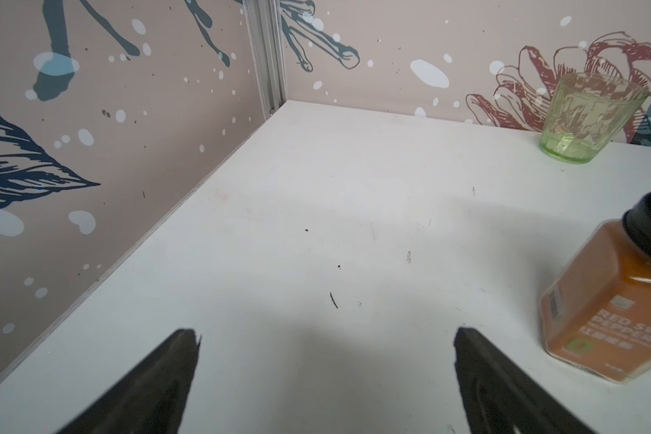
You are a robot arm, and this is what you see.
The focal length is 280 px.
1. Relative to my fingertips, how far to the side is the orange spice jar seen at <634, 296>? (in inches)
right: 5.7 inches
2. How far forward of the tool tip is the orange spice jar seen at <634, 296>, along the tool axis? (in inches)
roughly 1.2 inches
